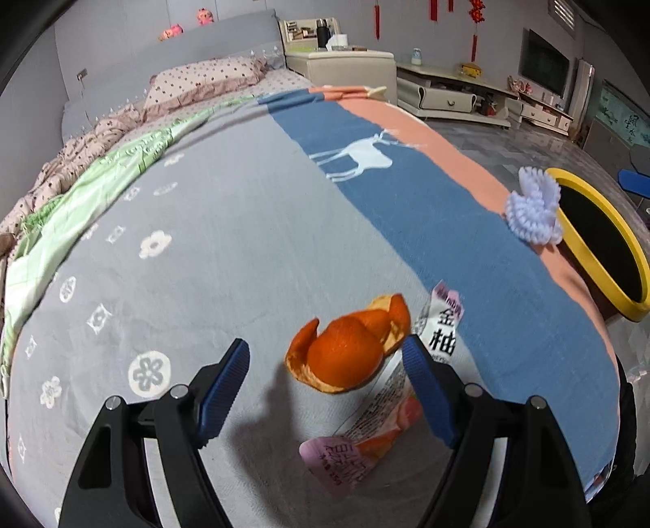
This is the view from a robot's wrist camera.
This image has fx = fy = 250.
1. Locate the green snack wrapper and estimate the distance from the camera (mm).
I can't see the green snack wrapper here.
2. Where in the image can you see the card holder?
No card holder in view, so I can't say.
3. Estimate the camera's range to the spot at (360, 282).
About 183 mm from the camera.
4. Order the spot at (170, 93) and the spot at (515, 387) by distance to the camera: which is closest?
It's the spot at (515, 387).
5. Where in the image can you see the wrapper?
(441, 329)
